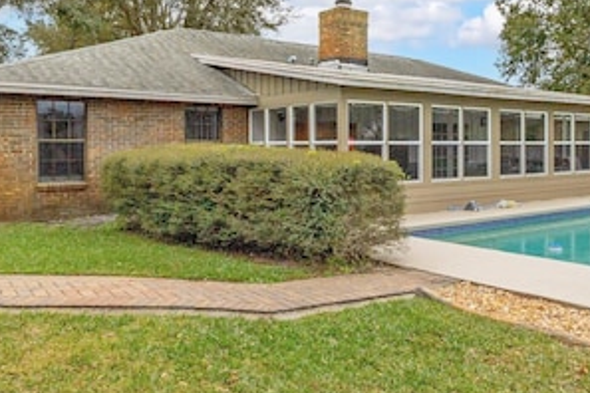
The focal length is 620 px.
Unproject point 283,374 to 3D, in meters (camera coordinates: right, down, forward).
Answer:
(-0.06, 1.25, 4.58)

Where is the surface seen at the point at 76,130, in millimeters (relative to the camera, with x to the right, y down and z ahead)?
(-4397, -1417, 13981)

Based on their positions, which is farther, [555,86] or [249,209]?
[555,86]

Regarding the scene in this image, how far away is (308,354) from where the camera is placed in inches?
195

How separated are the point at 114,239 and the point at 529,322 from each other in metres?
7.06

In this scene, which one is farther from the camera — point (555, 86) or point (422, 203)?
point (555, 86)

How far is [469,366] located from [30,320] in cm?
374

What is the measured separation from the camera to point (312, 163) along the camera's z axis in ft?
26.0

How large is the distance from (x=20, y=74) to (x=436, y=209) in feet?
29.7

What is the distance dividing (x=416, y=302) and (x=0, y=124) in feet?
32.3

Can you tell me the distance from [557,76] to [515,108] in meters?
11.2

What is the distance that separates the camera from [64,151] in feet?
45.6

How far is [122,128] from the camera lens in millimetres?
14314

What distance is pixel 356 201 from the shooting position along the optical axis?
25.7 ft

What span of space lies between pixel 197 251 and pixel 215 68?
27.7ft

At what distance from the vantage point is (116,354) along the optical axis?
5040 millimetres

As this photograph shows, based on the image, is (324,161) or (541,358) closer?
(541,358)

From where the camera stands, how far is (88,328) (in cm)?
566

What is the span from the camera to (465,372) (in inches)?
177

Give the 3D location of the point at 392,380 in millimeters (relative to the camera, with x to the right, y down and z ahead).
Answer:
(698, 1286, 4405)

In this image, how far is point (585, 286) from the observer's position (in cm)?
665

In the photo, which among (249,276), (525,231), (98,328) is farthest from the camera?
(525,231)

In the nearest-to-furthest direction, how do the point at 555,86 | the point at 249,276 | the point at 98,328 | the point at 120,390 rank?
the point at 120,390 < the point at 98,328 < the point at 249,276 < the point at 555,86
